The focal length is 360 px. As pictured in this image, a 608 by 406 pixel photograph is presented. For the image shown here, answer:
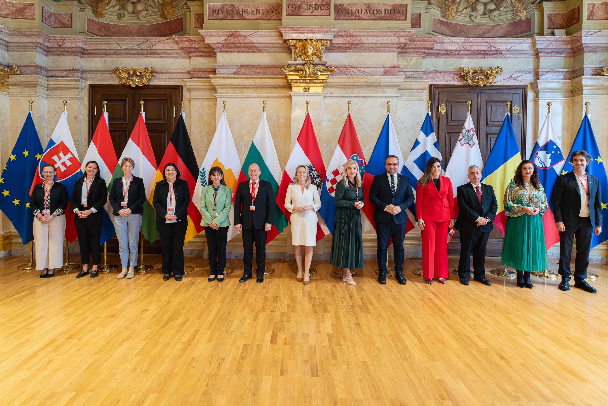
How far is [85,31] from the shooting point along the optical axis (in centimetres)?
665

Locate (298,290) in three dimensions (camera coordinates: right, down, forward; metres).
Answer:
(-0.07, 1.12, 4.59)

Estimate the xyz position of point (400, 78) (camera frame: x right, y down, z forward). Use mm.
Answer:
(1631, -2098, 6066)

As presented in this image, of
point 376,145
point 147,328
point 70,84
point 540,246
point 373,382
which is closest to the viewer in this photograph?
point 373,382

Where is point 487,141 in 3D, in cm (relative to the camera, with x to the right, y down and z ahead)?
(334, -113, 656)

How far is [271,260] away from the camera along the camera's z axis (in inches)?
245

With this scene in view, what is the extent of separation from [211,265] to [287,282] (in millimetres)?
1094

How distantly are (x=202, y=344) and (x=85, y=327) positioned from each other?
1.23 meters

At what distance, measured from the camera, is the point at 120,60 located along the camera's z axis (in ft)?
21.4

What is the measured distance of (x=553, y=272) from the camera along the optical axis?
540 centimetres

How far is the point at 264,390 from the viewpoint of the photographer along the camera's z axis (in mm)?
2409

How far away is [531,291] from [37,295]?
6.06 meters

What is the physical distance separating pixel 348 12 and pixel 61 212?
5458 mm

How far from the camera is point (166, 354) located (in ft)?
9.45

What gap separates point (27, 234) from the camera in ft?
18.1

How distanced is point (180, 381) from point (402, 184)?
3.62m

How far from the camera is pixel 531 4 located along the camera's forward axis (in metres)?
6.59

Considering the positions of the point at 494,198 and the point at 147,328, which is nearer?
the point at 147,328

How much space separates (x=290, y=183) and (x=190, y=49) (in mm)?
3239

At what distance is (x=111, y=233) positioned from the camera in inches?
215

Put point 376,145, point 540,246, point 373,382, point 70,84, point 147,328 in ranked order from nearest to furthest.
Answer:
1. point 373,382
2. point 147,328
3. point 540,246
4. point 376,145
5. point 70,84

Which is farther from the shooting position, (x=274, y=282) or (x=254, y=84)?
(x=254, y=84)

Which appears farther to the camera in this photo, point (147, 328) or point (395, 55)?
point (395, 55)
